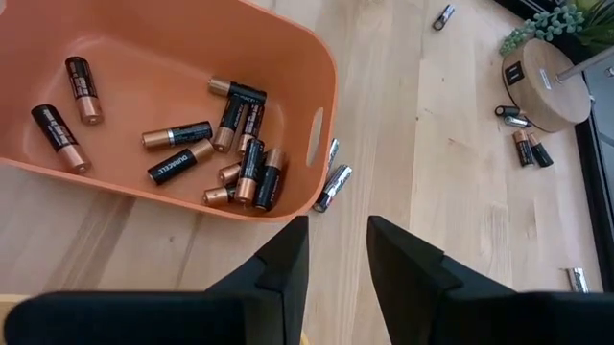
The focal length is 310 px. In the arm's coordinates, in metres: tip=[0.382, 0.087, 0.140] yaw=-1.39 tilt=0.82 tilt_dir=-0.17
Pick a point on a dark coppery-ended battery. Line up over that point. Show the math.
Dark coppery-ended battery: pixel (50, 121)
Going straight down, the gripper lands at: (258, 266)
Gap right in the image: about -0.146 m
Gap up in the image: about 0.082 m
Image right, in the arm's axes = (cos(yaw), sin(yaw)) = (cos(-1.39), sin(-1.39)) = (0.180, -0.984)
Image up, in the arm's axes = (-sin(yaw), cos(yaw)) = (0.984, 0.180)
Move = gap right * image right + gap up * image up = -0.146 * (0.180, -0.984) + 0.082 * (0.984, 0.180) = (0.054, 0.158) m
Target = tip + move = (0.382, 0.087) + (0.054, 0.158) = (0.436, 0.245) m
Distance to move = sqrt(0.054^2 + 0.158^2) = 0.167 m
Lined up already (within 0.02 m)? 0.167 >= 0.02, so no
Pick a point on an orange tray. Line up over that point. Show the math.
Orange tray: pixel (156, 44)
Going straight down, the gripper lands at: (258, 266)
Gap right in the image: about -0.097 m
Gap up in the image: about 0.160 m
Image right, in the arm's axes = (cos(yaw), sin(yaw)) = (cos(-1.39), sin(-1.39)) = (0.180, -0.984)
Image up, in the arm's axes = (-sin(yaw), cos(yaw)) = (0.984, 0.180)
Move = gap right * image right + gap up * image up = -0.097 * (0.180, -0.984) + 0.160 * (0.984, 0.180) = (0.140, 0.124) m
Target = tip + move = (0.382, 0.087) + (0.140, 0.124) = (0.522, 0.211) m
Distance to move = sqrt(0.140^2 + 0.124^2) = 0.187 m
Lined up already (within 0.02 m)? 0.187 >= 0.02, so no
